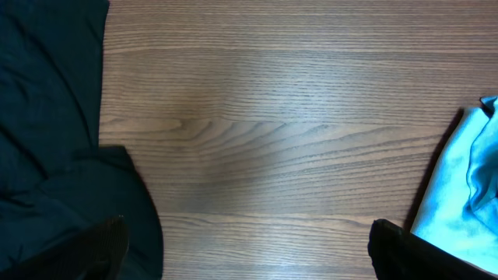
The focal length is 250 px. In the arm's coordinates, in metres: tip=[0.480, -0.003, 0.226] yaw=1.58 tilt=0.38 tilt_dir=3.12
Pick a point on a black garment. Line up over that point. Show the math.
Black garment: pixel (47, 117)
Going straight down, the gripper lands at: (247, 153)
Offset right in the image ~ -0.249 m
Offset up in the image ~ 0.045 m
Image right, in the arm's axes = (cos(yaw), sin(yaw)) = (cos(1.58), sin(1.58)) = (-0.009, 1.000)
Image up, in the arm's axes = (-sin(yaw), cos(yaw)) = (-1.000, -0.009)
Move = offset right * image right + offset up * image up = -0.249 * (-0.009, 1.000) + 0.045 * (-1.000, -0.009) = (-0.043, -0.249) m
Goal = tip + move = (0.480, -0.003) + (-0.043, -0.249) = (0.437, -0.252) m
Length of the move = sqrt((-0.043)**2 + (-0.249)**2) = 0.253 m
Already lined up (within 0.02 m)? 0.253 >= 0.02, so no
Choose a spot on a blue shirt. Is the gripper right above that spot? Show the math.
Blue shirt: pixel (467, 195)
Going straight down, the gripper lands at: (247, 153)
Offset right in the image ~ 0.278 m
Offset up in the image ~ -0.051 m
Image right, in the arm's axes = (cos(yaw), sin(yaw)) = (cos(1.58), sin(1.58)) = (-0.009, 1.000)
Image up, in the arm's axes = (-sin(yaw), cos(yaw)) = (-1.000, -0.009)
Move = offset right * image right + offset up * image up = 0.278 * (-0.009, 1.000) + (-0.051) * (-1.000, -0.009) = (0.048, 0.278) m
Goal = tip + move = (0.480, -0.003) + (0.048, 0.278) = (0.528, 0.275) m
Length of the move = sqrt(0.048**2 + 0.278**2) = 0.282 m
Lined up (within 0.02 m)? 0.282 >= 0.02, so no
